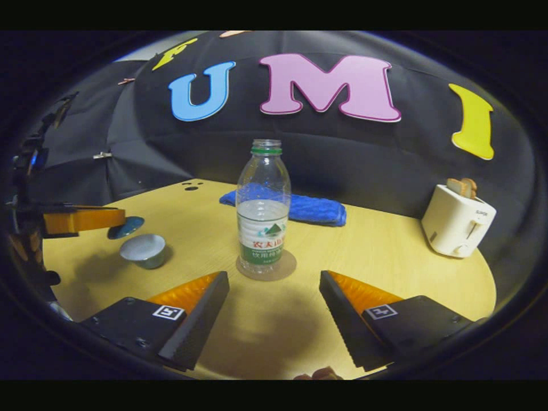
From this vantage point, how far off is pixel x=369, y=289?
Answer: around 102 millimetres
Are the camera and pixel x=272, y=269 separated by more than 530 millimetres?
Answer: nope
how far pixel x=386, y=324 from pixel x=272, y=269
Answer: around 207 millimetres
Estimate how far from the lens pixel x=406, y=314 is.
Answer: around 60 millimetres
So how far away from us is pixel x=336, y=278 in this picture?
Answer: around 126 millimetres
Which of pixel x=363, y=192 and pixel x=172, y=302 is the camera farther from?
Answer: pixel x=363, y=192
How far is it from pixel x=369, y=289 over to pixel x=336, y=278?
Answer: around 29 millimetres
